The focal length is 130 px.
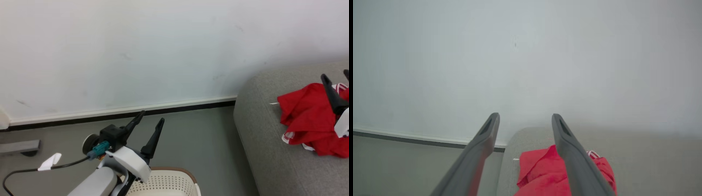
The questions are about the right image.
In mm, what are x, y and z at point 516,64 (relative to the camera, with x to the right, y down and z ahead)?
(-31, -162, 488)

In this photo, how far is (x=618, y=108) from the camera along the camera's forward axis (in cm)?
53.5

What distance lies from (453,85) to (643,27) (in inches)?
27.67

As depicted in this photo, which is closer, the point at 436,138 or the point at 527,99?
the point at 527,99

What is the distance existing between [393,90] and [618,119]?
1041 millimetres

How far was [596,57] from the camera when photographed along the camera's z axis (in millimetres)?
440

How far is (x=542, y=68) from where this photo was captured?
48.3 centimetres

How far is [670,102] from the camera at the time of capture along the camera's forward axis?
1.610 ft

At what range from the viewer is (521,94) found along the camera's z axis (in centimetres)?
55.5

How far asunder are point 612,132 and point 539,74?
0.45 meters

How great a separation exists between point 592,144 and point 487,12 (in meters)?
0.55

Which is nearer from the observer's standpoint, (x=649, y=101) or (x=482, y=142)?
(x=482, y=142)

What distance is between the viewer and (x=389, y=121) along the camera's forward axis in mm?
726

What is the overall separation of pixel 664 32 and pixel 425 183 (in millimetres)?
1118

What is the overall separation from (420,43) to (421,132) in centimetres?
51.0

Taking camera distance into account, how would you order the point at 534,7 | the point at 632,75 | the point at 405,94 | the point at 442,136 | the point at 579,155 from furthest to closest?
1. the point at 442,136
2. the point at 405,94
3. the point at 632,75
4. the point at 534,7
5. the point at 579,155

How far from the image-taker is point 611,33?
0.40 meters

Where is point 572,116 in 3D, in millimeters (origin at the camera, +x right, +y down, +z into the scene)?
(212, 33, 587)

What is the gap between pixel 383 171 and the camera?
64.0cm

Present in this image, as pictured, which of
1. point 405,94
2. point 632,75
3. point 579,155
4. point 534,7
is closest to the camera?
point 579,155

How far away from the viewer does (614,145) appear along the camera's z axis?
435 mm

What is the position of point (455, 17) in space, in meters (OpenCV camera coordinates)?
(-0.223, -0.299, 0.421)
